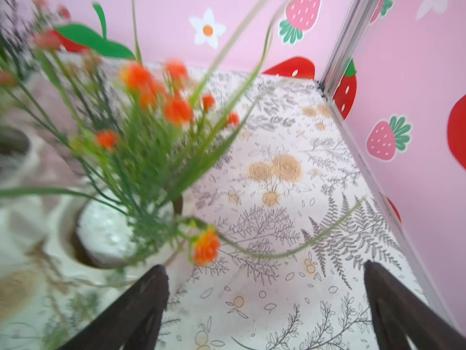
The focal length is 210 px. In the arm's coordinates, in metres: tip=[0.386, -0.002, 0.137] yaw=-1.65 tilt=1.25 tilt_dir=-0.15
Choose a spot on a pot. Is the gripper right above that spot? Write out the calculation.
Pot: pixel (64, 248)
Going straight down, the gripper lands at: (235, 328)
Error right in the picture ≈ -0.114 m
Error up in the picture ≈ 0.021 m
Picture right, in the arm's axes = (cos(yaw), sin(yaw)) = (cos(-1.65), sin(-1.65)) = (-0.079, -0.997)
Picture up, in the arm's axes = (-sin(yaw), cos(yaw)) = (0.997, -0.079)
Move = error right × picture right + error up × picture up = -0.114 × (-0.079, -0.997) + 0.021 × (0.997, -0.079) = (0.030, 0.112) m
Target = tip + move = (0.386, -0.002) + (0.030, 0.112) = (0.416, 0.110) m
Length of the move = √(0.030² + 0.112²) = 0.116 m
Lined up (within 0.02 m)? 0.116 ≥ 0.02, so no
